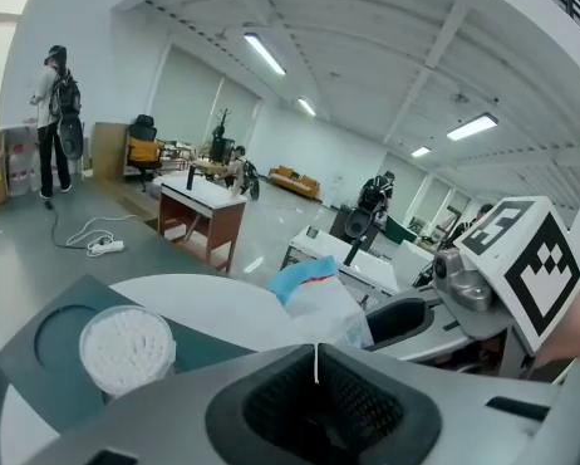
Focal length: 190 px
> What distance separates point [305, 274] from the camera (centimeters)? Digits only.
16.1
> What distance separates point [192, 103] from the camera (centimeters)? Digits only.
395.3
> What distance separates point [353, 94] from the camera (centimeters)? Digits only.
366.8
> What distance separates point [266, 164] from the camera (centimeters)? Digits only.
605.8
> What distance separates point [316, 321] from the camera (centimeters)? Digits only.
13.5
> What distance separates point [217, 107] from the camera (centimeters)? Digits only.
463.9
